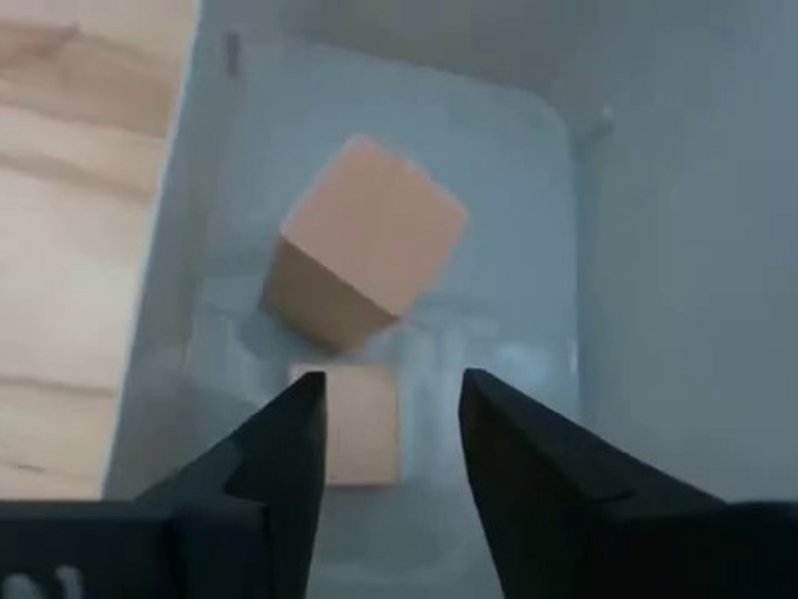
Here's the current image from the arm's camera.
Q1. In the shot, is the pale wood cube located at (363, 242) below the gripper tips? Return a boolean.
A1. False

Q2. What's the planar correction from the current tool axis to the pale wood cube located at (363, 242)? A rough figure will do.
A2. Left 1cm and up 3cm

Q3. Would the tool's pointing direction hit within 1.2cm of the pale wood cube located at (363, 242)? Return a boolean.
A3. False

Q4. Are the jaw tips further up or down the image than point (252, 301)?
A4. Down

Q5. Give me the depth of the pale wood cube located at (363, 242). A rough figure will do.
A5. Approximately 11cm

